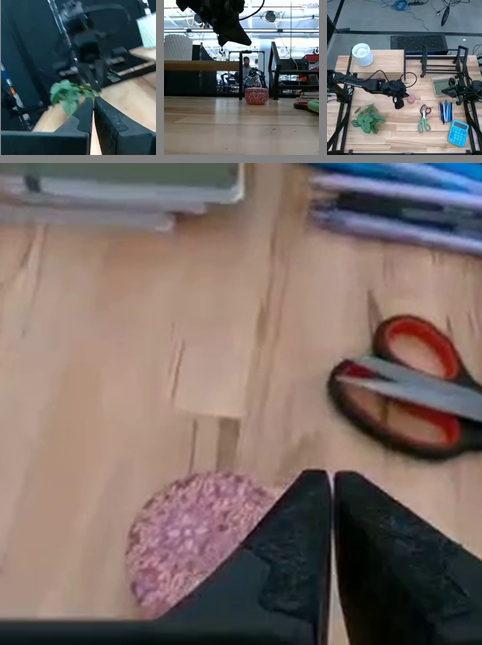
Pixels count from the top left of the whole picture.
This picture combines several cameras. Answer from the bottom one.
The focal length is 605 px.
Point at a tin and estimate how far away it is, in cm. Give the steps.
Position in the image: (201, 541)
Opposite edges: (130, 586), (241, 475)
Size in the image = √((241 − 130)² + (586 − 475)²) = 157 px
Actual size ≈ 5.6 cm
Depth = focal length × actual size ÷ size in the image = 605 × 5.6 ÷ 157 = 21.6 cm
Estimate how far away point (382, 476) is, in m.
0.28
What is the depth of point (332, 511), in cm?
8.8
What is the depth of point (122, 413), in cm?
28.0
